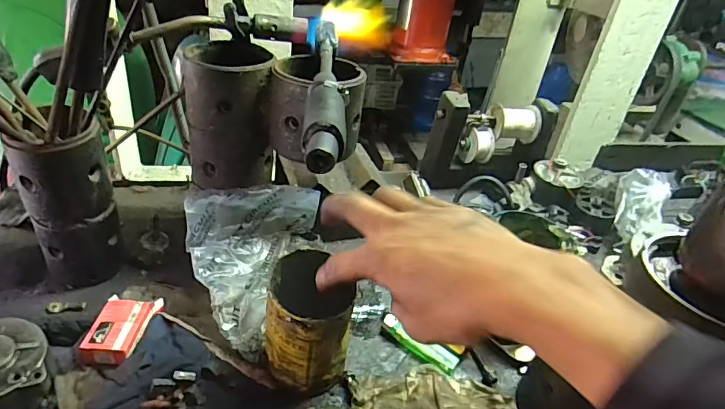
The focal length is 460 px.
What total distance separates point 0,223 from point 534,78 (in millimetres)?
1182

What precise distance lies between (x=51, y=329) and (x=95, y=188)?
5.97 inches

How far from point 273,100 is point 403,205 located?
182 mm

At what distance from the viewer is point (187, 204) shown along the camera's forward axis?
0.45 metres

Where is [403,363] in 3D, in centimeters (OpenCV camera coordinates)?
(3.7, 15.4, 45.6)

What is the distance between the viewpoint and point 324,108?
1.062ft

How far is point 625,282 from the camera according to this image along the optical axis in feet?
1.04

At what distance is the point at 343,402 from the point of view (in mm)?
417

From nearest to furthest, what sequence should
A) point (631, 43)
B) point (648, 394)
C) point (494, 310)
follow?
point (648, 394) < point (494, 310) < point (631, 43)

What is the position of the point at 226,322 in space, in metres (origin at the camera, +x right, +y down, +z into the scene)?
(-0.131, 0.112, 0.427)

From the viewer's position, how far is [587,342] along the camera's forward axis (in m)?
0.23

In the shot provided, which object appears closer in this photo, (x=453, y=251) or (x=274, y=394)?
(x=453, y=251)

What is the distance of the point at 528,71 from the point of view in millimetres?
1215

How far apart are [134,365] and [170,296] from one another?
0.329ft

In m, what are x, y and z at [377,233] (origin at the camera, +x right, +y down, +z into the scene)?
(0.009, 0.020, 0.314)

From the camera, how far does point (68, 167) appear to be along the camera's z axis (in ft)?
1.26

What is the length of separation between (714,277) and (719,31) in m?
2.03

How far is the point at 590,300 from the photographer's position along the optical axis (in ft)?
0.78

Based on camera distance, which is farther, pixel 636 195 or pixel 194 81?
pixel 636 195

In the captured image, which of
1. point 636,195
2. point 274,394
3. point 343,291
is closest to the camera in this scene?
point 343,291

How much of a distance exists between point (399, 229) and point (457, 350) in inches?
8.18

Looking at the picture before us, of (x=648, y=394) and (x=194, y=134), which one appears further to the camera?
(x=194, y=134)

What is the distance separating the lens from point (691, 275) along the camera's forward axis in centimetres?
28.3
